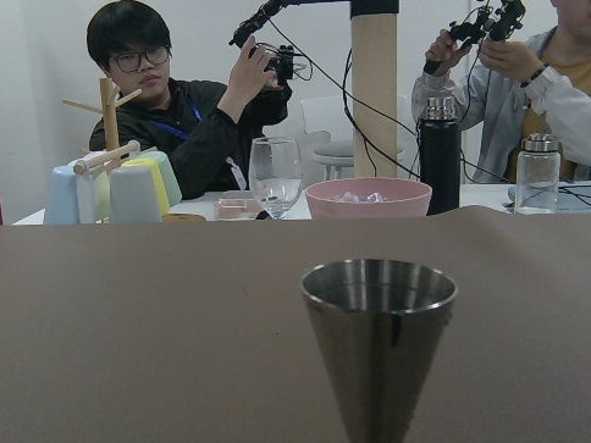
Q: Determine whether the point at (359,101) is positioned at a distance of less than 60 centimetres from the camera.
Options: No | Yes
A: No
Q: Depth to the point at (580,239), please.
Options: 59.3 centimetres | 27.3 centimetres
A: 59.3 centimetres
Q: What is the distance between the point at (537,148) and the point at (149,193), measured point to point?
Options: 58.6 centimetres | 160.5 centimetres | 97.0 centimetres
A: 58.6 centimetres
Q: For the point at (153,413) and the point at (149,193), whose distance to the camera is larger?
Options: the point at (153,413) | the point at (149,193)
A: the point at (149,193)
Q: distance from camera to the point at (537,148)?
Options: 25.9 centimetres | 88.5 centimetres | 47.9 centimetres | 163.5 centimetres
A: 88.5 centimetres
Q: What's the range from the camera to the point at (241,99)?
Options: 131.2 centimetres | 1395.5 centimetres | 288.6 centimetres | 634.6 centimetres
A: 131.2 centimetres
